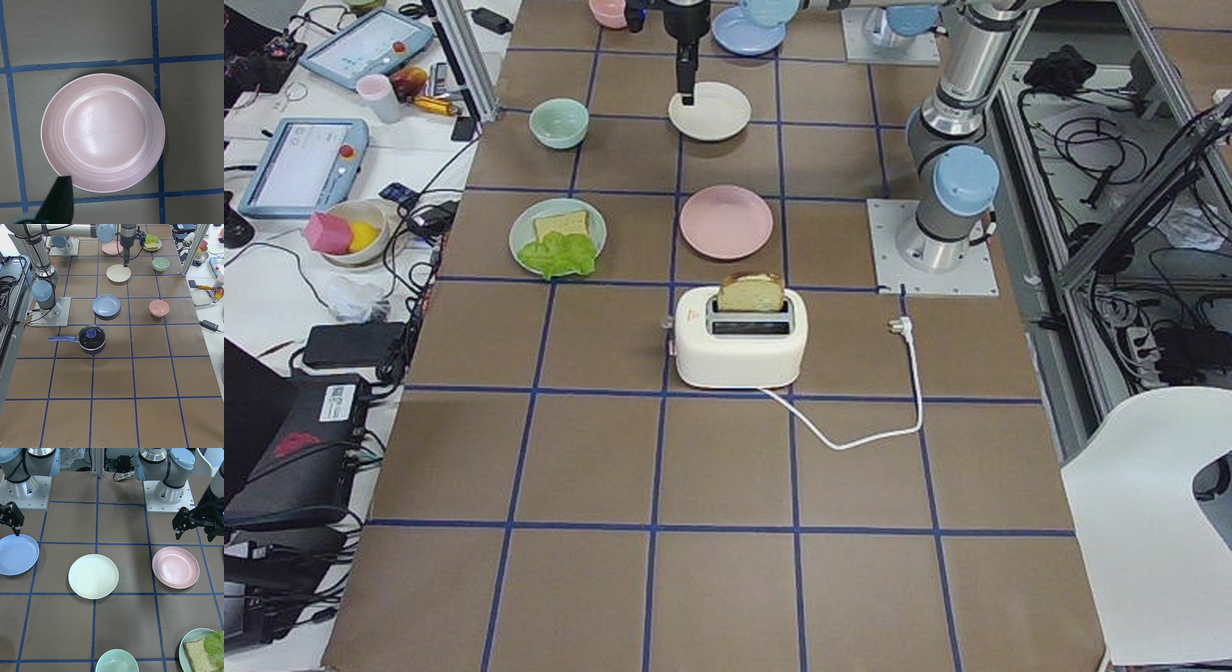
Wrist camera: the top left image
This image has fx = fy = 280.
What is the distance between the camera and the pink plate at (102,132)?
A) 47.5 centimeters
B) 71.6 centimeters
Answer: A
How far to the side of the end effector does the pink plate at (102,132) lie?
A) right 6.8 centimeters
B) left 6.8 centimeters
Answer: B
